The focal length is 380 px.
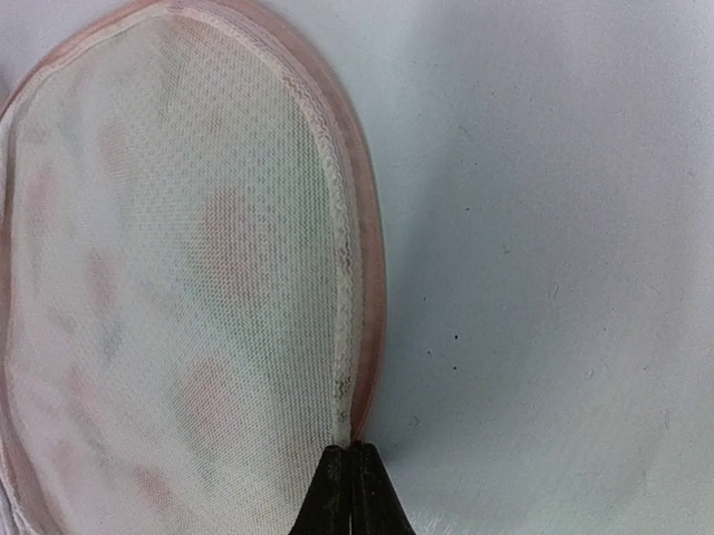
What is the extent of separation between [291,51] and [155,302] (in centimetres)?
8.1

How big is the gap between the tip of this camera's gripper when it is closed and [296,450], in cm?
1.5

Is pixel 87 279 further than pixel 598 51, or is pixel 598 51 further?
pixel 87 279

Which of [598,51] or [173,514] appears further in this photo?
[173,514]

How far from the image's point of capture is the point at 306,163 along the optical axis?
9.0cm

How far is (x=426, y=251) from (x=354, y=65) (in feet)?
0.17

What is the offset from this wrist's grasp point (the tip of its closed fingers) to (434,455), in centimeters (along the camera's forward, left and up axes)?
(-0.5, -2.1, 0.3)

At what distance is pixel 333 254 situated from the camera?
0.09 metres

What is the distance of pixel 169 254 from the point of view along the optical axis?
0.334 feet

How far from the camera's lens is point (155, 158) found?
102mm

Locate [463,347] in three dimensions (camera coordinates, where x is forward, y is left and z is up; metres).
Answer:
(0.087, -0.027, -0.019)

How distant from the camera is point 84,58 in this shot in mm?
110

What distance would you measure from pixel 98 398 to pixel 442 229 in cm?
13.0

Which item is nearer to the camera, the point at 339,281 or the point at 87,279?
the point at 339,281

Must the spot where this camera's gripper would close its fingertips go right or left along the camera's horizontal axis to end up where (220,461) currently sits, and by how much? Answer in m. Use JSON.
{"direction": "left", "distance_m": 0.040}

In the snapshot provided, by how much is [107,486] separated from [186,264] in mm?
107

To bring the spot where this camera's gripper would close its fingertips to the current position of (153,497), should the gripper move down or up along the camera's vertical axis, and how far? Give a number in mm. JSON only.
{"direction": "down", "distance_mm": 33}

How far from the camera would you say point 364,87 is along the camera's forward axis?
0.293 feet

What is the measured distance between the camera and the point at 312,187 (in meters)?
0.09

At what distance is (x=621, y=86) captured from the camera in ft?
0.24

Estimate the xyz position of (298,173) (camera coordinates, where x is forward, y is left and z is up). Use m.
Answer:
(0.091, 0.012, 0.023)

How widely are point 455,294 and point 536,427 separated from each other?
0.133 ft

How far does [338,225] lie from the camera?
0.294 ft

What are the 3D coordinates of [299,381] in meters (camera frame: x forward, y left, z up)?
(0.093, 0.013, -0.028)

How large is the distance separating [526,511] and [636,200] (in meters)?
0.09
